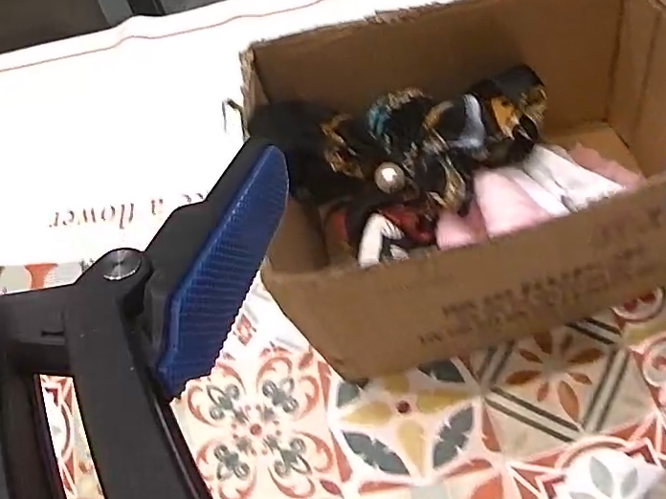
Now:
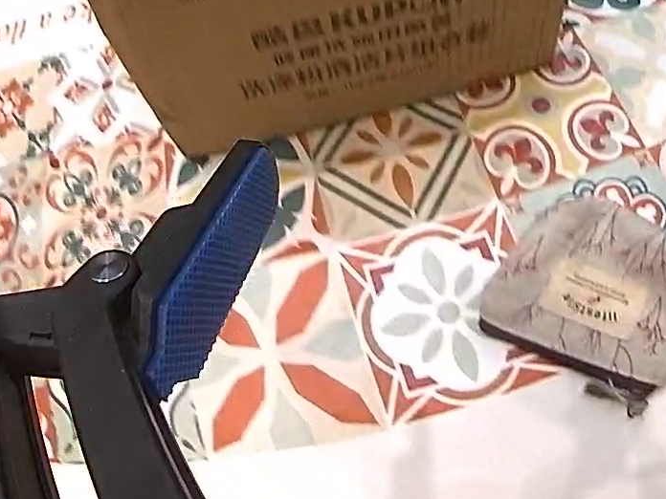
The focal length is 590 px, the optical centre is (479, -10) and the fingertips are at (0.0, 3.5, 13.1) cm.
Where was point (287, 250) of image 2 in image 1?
[461, 468]
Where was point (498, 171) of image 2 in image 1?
[656, 382]
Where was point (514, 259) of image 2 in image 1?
out of view
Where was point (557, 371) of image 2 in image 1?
out of view
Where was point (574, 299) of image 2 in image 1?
out of view
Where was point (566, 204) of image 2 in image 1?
out of view
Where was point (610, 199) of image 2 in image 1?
out of view
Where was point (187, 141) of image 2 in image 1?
[350, 371]
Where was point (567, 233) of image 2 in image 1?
out of view
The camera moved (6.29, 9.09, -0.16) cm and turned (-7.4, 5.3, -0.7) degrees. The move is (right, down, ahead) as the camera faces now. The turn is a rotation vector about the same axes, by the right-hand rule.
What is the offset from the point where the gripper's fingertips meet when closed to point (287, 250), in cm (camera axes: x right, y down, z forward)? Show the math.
In image 1: (461, 468)
Lens distortion: too large to triangulate
Depth: about 27.3 cm
Right of the camera: about -10.0 cm
Down from the camera: about 13.5 cm
From the fingertips = (right, down, depth) - fingertips = (-10.0, 13.5, 27.3) - (0.0, 3.5, 13.1) = (-10.0, 10.0, 14.2) cm
Between the fingers? no
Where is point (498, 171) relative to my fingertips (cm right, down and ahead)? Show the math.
In image 1: (656, 382)
Lens distortion: too large to triangulate
Depth: about 31.2 cm
Right of the camera: about 1.0 cm
Down from the camera: about 9.9 cm
From the fingertips = (right, down, depth) - fingertips = (1.0, 9.9, 31.2) - (0.0, 3.5, 13.1) = (1.0, 6.4, 18.1) cm
Between the fingers? no
